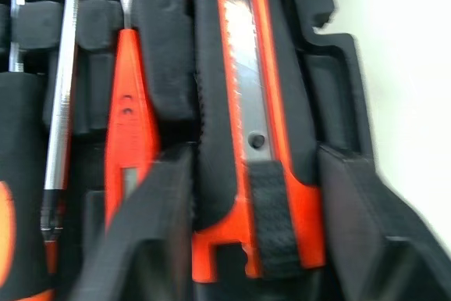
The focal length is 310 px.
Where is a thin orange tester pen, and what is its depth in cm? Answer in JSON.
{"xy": [127, 119], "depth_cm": 10.2}
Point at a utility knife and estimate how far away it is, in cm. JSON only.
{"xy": [249, 119], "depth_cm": 10.1}
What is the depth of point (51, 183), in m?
0.098
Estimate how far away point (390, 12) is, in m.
0.138
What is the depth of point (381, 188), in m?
0.075
